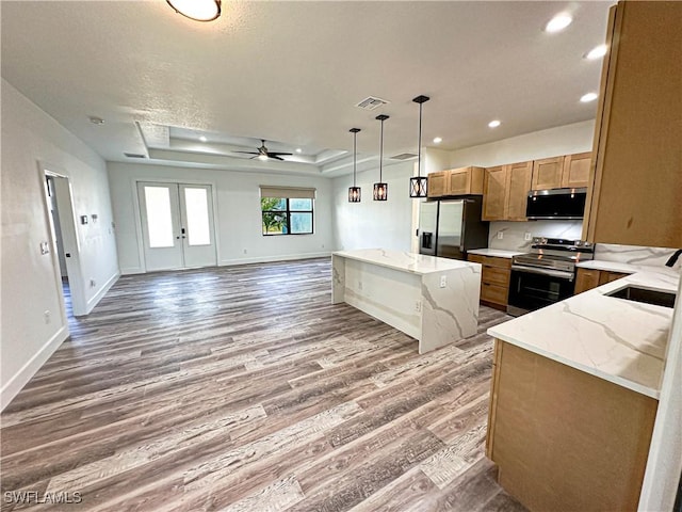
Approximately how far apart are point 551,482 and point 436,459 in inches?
23.8

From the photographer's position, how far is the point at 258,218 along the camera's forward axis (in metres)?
8.28

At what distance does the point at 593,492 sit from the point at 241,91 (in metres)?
3.80

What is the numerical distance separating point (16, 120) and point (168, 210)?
4668 millimetres

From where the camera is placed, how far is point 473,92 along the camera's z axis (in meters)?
2.93

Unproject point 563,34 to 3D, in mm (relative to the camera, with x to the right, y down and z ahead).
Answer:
(1572, -1564, 2000)

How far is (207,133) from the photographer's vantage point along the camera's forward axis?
5.54m

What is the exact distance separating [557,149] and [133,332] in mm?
6335

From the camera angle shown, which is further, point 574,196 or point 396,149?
point 396,149

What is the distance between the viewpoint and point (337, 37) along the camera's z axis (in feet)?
6.59

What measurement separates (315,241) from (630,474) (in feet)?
28.0

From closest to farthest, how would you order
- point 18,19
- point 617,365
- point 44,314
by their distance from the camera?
point 617,365 → point 18,19 → point 44,314

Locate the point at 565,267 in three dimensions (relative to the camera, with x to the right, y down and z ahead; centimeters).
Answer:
(278, 14, 351)

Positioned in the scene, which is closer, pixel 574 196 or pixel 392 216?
pixel 574 196

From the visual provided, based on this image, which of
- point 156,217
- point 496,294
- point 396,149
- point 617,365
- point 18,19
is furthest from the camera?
point 156,217

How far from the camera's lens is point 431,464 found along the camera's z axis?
1723 millimetres

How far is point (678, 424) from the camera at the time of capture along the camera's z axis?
32.8 inches

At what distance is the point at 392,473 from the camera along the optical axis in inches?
65.5

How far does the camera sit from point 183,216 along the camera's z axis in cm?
738

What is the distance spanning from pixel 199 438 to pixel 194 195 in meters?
6.83

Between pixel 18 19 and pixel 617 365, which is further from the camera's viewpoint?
pixel 18 19

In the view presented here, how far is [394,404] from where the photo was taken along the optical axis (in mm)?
2254

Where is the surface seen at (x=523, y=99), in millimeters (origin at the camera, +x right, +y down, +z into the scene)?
(2015, -1721, 3117)
